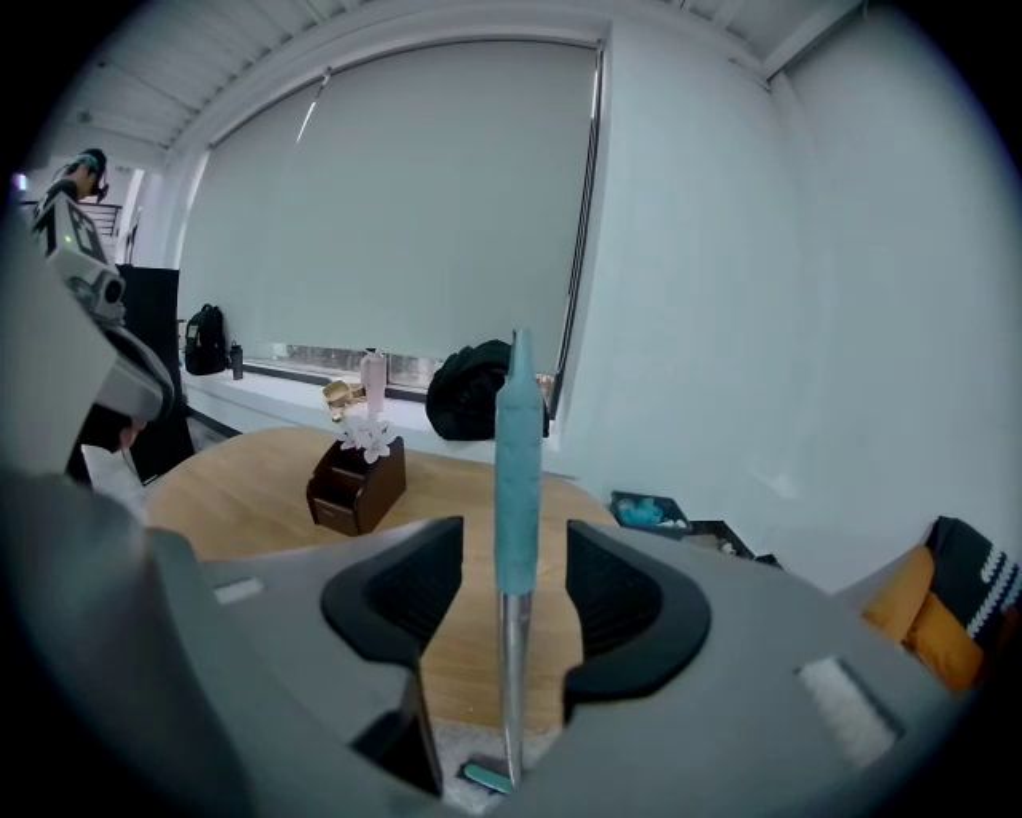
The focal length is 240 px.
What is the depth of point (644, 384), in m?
0.769
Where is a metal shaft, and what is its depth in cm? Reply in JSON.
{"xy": [516, 609], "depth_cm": 10.7}
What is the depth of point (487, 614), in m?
0.243
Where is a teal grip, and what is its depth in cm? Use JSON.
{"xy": [519, 401], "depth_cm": 10.1}
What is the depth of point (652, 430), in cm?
81.1
